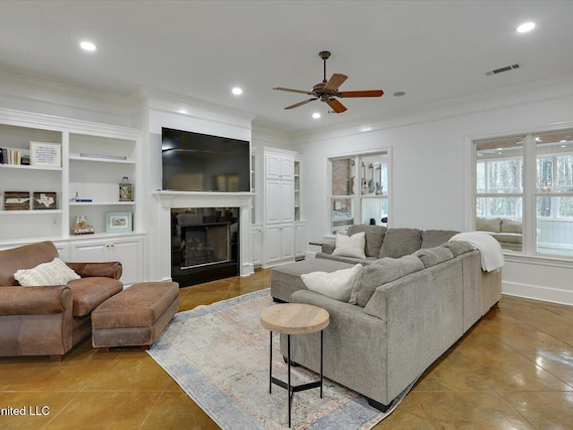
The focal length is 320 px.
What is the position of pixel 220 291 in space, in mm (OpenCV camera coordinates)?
(-993, 1142, 4702)

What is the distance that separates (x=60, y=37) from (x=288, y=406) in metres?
3.88

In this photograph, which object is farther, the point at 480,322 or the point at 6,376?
the point at 480,322

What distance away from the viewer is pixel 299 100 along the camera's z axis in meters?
4.91

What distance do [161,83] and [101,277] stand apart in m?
2.62

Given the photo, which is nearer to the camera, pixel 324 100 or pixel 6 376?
pixel 6 376

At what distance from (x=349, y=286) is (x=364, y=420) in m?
0.82

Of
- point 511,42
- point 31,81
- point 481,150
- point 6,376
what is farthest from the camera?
point 481,150

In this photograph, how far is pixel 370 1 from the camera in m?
2.54

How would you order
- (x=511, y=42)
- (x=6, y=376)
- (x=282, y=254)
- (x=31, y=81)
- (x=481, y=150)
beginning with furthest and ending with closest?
(x=282, y=254), (x=481, y=150), (x=31, y=81), (x=511, y=42), (x=6, y=376)

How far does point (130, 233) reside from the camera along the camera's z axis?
15.1 ft

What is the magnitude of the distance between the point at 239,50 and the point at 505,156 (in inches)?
161

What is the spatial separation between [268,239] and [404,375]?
4466 mm

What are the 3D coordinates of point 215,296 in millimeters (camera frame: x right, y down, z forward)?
(-1012, 1153, 4452)

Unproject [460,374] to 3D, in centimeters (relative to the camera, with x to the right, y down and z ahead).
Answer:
(136, 124, 247)

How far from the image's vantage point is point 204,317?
11.9ft

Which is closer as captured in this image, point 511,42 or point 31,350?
point 31,350

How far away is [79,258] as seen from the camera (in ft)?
13.6

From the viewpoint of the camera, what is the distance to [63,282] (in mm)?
3108

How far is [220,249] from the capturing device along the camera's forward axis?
5565mm

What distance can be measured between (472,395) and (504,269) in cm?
306

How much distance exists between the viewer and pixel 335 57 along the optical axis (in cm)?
353

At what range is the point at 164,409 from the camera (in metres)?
2.05
